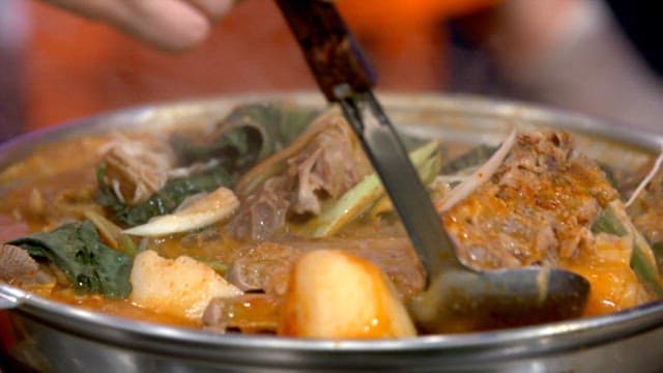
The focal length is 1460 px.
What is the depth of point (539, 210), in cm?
73.3
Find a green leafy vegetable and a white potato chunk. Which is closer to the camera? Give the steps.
Green leafy vegetable: pixel (364, 196), depth ≈ 81.4 cm
White potato chunk: pixel (342, 299), depth ≈ 65.9 cm
Depths: 65.9 < 81.4
Answer: white potato chunk
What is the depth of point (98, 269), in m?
0.751
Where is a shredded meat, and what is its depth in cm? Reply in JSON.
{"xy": [531, 205], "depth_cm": 73.6}
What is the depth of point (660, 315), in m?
0.668
